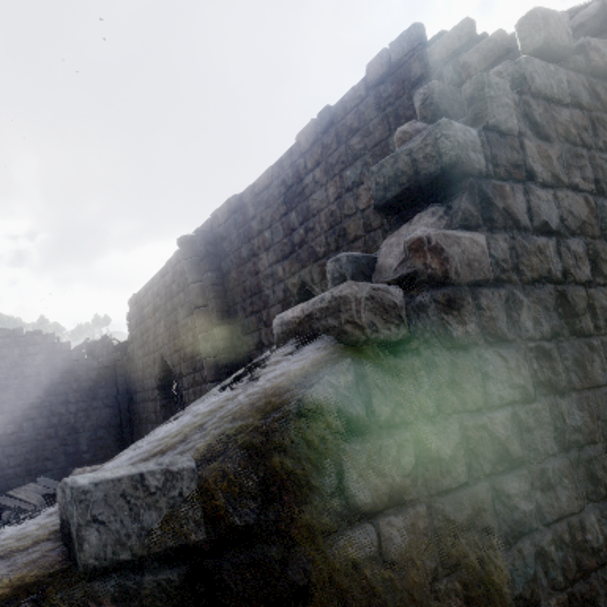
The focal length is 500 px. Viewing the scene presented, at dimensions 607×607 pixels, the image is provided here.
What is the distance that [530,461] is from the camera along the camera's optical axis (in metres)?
3.44

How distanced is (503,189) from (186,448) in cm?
306

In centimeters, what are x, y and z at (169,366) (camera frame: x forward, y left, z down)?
(1692, 465, 222)

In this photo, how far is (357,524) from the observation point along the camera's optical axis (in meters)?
2.48

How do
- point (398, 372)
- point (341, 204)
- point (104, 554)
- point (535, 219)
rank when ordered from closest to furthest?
1. point (104, 554)
2. point (398, 372)
3. point (535, 219)
4. point (341, 204)

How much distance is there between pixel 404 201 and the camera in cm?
409

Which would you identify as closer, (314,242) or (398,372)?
(398,372)

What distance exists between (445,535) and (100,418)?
19.9 meters

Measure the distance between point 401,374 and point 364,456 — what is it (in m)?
0.55

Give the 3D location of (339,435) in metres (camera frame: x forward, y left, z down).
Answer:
(2.56, -0.18, 0.69)

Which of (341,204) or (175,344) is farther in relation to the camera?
(175,344)

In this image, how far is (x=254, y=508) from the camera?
7.24 ft

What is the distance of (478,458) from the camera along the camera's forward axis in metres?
3.14

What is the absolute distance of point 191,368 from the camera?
1500 centimetres

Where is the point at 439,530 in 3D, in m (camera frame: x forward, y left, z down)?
(2.79, -0.76, 1.29)

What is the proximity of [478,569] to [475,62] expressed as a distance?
6507 millimetres

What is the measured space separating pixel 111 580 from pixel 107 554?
4.5 inches

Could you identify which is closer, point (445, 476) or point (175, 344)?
point (445, 476)

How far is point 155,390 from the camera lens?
57.9 feet

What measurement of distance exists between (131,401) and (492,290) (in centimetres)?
1888

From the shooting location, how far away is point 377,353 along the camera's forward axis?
2.90 metres

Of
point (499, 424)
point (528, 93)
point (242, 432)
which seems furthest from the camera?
point (528, 93)

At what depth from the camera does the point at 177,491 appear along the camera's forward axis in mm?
2024
